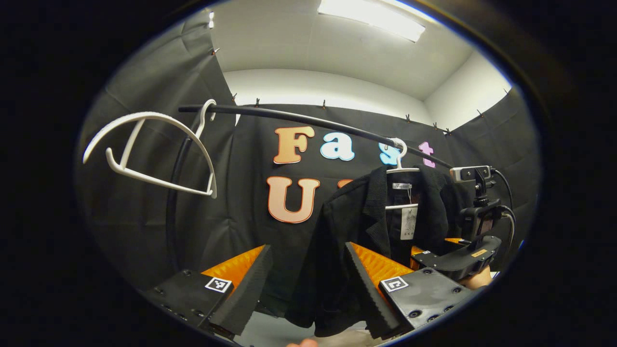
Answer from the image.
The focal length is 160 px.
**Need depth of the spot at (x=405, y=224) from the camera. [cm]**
In this image, the depth of the spot at (x=405, y=224) is roughly 29.7 cm.

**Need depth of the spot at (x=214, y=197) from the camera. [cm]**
In this image, the depth of the spot at (x=214, y=197) is roughly 36.6 cm.

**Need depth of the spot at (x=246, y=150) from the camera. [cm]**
In this image, the depth of the spot at (x=246, y=150) is roughly 104.1 cm.

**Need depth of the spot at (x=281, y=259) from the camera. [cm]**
In this image, the depth of the spot at (x=281, y=259) is roughly 81.4 cm.

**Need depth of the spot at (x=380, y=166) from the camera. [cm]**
In this image, the depth of the spot at (x=380, y=166) is roughly 96.5 cm.

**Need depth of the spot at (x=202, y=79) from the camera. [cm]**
In this image, the depth of the spot at (x=202, y=79) is roughly 48.7 cm.

